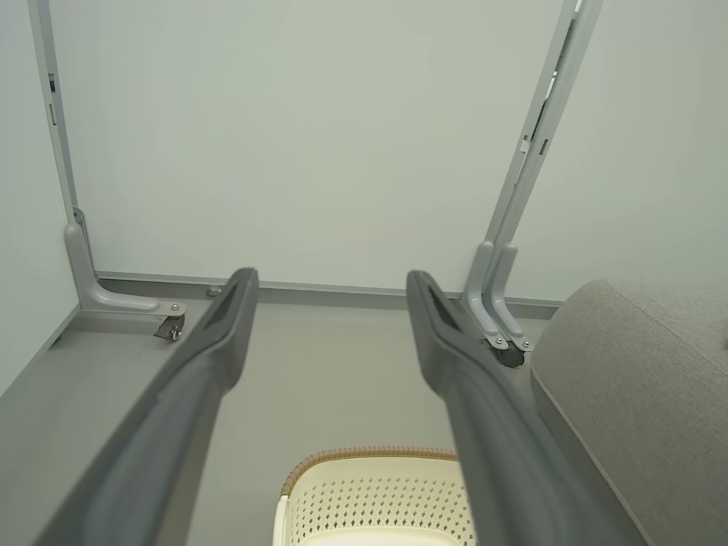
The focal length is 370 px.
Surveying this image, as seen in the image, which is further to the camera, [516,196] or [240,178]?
[516,196]

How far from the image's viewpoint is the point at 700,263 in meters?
1.142

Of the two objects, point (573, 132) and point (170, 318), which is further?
point (573, 132)

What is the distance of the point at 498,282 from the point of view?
3.326 feet

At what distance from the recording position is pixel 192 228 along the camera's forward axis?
793 mm

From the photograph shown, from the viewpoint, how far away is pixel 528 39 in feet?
2.445

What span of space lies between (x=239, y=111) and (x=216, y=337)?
2.394 ft

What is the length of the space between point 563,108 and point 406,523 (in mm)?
851

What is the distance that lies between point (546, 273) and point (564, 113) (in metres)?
0.412

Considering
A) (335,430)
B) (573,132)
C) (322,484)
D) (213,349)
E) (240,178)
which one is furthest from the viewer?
(573,132)

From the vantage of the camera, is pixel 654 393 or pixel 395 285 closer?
pixel 654 393

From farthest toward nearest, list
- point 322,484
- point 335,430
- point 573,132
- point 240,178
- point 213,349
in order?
point 573,132, point 240,178, point 335,430, point 322,484, point 213,349

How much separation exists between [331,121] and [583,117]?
55.6cm

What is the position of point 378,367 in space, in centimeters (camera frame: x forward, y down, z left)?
(83.4, 20.8, -3.1)

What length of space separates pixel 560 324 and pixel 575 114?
0.475 metres

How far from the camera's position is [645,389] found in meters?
0.527

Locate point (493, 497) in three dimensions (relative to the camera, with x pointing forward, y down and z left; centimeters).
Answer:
(6.3, 3.6, -2.1)

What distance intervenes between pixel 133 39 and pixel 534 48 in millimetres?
765

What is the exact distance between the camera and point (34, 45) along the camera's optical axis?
0.475 meters

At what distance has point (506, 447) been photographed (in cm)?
6.5

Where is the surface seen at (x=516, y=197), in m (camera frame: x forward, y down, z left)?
(0.914, -0.179, -0.357)

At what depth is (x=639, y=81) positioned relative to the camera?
0.831 metres

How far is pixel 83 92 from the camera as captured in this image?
61.4cm
